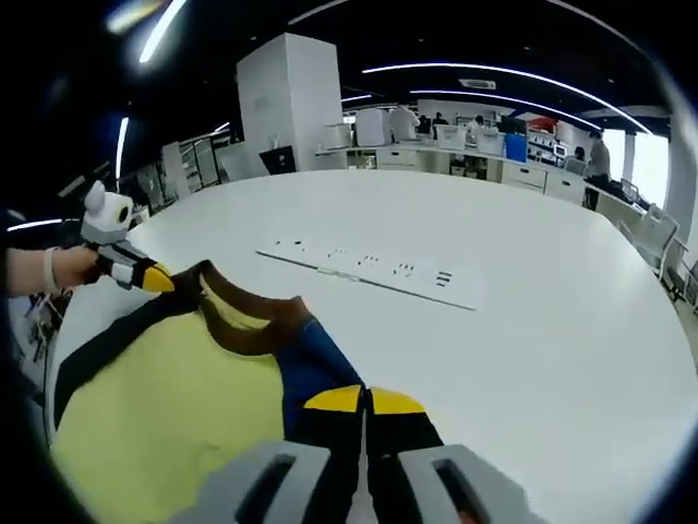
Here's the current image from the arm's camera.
Prompt: Which sits further from the lens, pixel x=525, y=414 or the flat white rectangular panel located at x=371, y=268?
Response: the flat white rectangular panel located at x=371, y=268

Prompt: Give the depth of pixel x=436, y=99 relative to the camera.
Response: 15.2 ft

Prompt: Is pixel x=408, y=130 further back in the scene than the white pillar located at x=289, y=104? Write 1 for yes and 0 for no.
Response: 1

